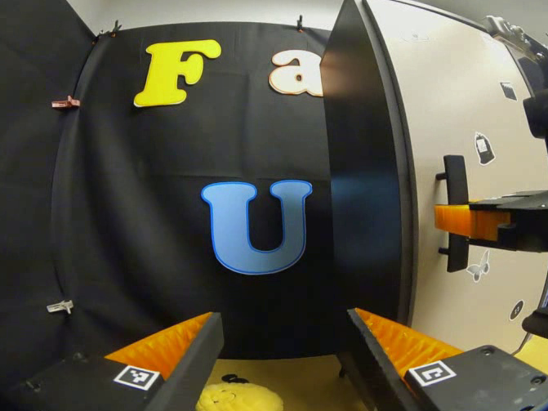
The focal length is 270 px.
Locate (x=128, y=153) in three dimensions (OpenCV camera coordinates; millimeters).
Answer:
(-454, -178, 710)

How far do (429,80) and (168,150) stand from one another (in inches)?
27.64

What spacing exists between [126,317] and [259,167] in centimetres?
69.8

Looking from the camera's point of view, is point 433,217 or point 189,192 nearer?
point 433,217

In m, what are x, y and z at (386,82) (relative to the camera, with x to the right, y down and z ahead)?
(0.152, -0.187, 0.292)

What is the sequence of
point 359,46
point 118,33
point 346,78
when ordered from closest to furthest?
point 359,46
point 346,78
point 118,33

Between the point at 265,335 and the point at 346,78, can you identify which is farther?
the point at 265,335

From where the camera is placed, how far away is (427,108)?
0.286 m

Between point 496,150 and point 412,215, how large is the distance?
0.200 m

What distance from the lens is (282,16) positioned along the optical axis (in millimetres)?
869

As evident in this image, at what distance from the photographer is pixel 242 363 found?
0.714 metres

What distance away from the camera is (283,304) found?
2.435 ft

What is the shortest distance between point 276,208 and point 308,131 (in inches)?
12.04

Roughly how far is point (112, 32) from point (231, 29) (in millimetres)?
539

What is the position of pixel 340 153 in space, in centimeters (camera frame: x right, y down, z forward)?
(14.4, -12.7, 53.9)

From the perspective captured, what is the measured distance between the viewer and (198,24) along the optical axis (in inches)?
30.65

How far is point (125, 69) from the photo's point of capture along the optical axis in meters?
0.721

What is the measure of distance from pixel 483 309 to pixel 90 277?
0.986 meters

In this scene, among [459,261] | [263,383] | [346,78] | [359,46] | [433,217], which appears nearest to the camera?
[459,261]

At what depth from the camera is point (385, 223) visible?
1.122 ft

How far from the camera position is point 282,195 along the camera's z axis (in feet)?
2.509

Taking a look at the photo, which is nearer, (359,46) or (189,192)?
(359,46)

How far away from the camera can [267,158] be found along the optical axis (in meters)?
0.774
